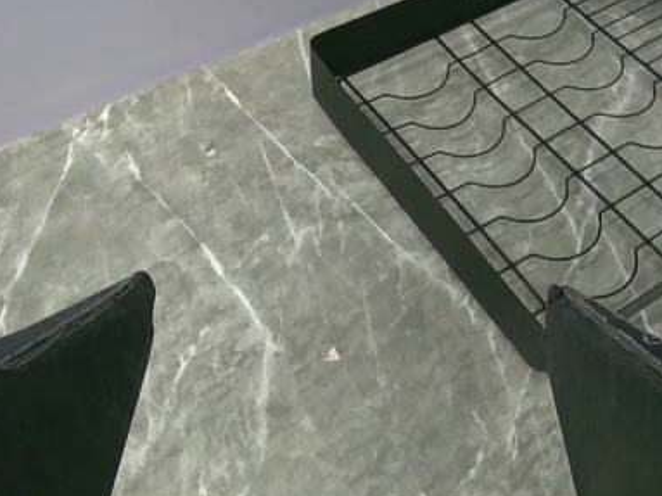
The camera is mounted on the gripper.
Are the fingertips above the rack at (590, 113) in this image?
no
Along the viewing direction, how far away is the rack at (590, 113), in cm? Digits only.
53.5
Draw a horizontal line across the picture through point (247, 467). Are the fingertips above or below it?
above
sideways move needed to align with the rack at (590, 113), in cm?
right 17.2
